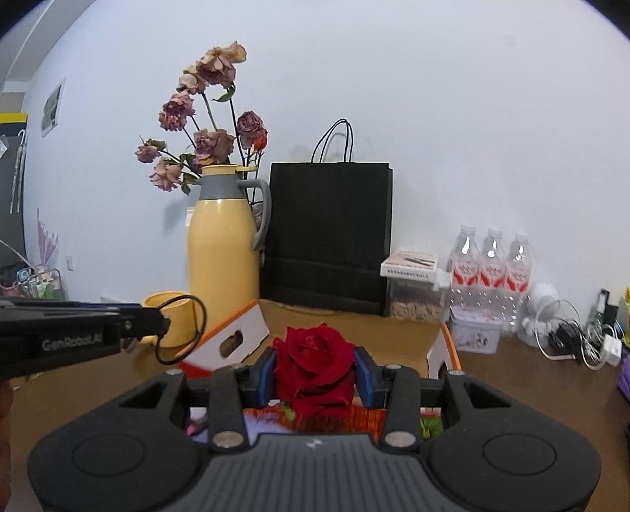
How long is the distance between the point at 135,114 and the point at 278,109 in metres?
0.62

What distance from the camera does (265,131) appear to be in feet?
1.47

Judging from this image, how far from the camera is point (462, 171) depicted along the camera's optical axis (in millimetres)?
530

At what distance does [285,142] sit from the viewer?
644 mm

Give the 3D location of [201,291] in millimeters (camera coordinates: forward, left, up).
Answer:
(497, 205, -12)

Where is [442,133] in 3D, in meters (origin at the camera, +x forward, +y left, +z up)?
(0.521, -0.271, 0.320)

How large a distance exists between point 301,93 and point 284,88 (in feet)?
0.17

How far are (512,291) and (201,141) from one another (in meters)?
0.68

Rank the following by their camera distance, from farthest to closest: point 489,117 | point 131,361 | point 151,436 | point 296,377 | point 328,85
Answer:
point 328,85, point 489,117, point 131,361, point 296,377, point 151,436

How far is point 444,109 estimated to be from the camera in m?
0.50

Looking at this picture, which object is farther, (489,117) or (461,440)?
(489,117)

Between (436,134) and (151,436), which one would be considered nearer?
(151,436)

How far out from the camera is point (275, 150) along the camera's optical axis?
0.66 m

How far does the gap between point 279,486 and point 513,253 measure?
25.20 inches

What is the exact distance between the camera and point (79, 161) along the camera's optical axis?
97.8cm

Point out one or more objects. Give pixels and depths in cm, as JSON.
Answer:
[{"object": "rose", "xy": [313, 362], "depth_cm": 12.3}]

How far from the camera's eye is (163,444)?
0.05 meters

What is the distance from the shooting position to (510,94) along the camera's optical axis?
0.43m
